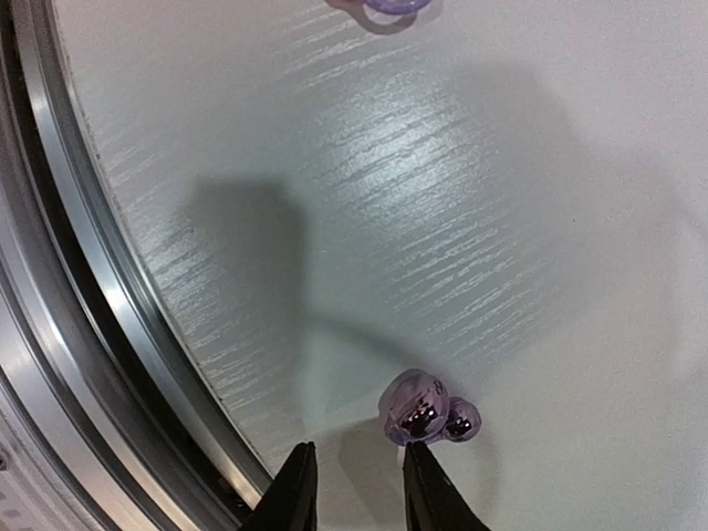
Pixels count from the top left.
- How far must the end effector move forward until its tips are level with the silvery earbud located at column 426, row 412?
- The silvery earbud located at column 426, row 412: 0.3 inches.
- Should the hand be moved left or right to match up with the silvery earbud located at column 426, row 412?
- Right.
